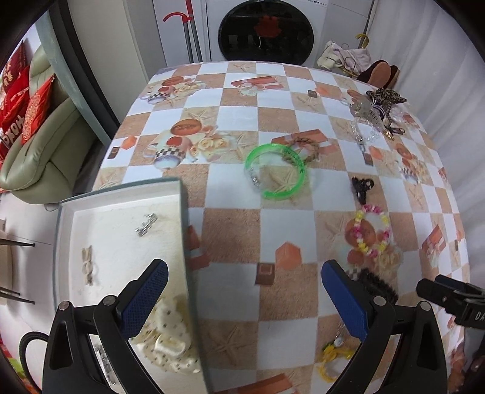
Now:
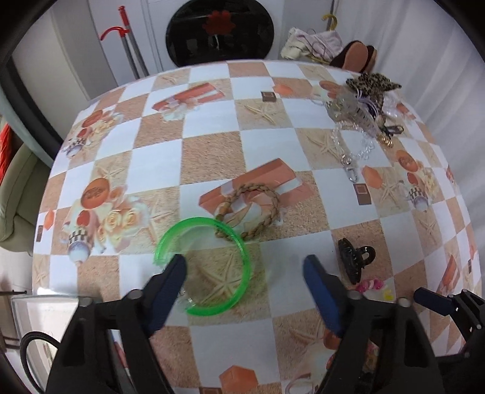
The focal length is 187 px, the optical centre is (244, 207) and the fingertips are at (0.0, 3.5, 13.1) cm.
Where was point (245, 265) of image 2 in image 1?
[301, 174]
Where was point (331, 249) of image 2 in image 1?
[347, 181]
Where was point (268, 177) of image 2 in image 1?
[312, 137]
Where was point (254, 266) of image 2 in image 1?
[304, 178]
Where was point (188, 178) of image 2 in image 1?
[263, 128]
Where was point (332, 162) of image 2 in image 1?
[350, 138]
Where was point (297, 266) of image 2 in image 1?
[327, 184]
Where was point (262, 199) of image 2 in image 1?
[308, 147]
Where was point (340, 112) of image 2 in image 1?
[358, 111]
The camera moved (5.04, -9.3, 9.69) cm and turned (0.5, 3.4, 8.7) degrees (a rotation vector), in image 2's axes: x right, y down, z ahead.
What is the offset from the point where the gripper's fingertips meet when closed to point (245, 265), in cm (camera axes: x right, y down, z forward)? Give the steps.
In image 1: (301, 174)
Lens distortion: small
Corrected for the turn = (301, 174) rotated by (-0.5, -3.4, -8.7) degrees = (284, 169)
Parallax in y = 169 - 265 = -96 px
Pixels from centre = 169 - 207 = -38 px
Depth = (focal length * move down - pixels from centre * move ahead) / parallax = (187 * (-9.3) - (-38) * 9.69) / (-96) = (-1739.1 - (-368.22)) / (-96) = -1370.88 / (-96) = 14.3 cm
Right of the camera ~ 0.1 cm
Down from the camera ~ 4.6 cm
From the fingertips = (right, down, depth) - fingertips = (0.1, 4.6, 14.3) - (0.0, 3.5, 13.1) = (0.1, 1.1, 1.2) cm
Is that point where the fingertips would close? maybe
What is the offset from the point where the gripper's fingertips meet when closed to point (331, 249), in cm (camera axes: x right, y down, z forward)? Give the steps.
In image 1: (347, 181)
Lens distortion: too large to triangulate
Estimated depth ~ 15.0 cm
Right of the camera ~ 7.7 cm
Down from the camera ~ 3.7 cm
From the fingertips = (right, down, depth) - fingertips = (7.7, 3.7, 15.0) - (0.0, 3.5, 13.1) = (7.7, 0.2, 1.9) cm
Is that point where the fingertips would close? no
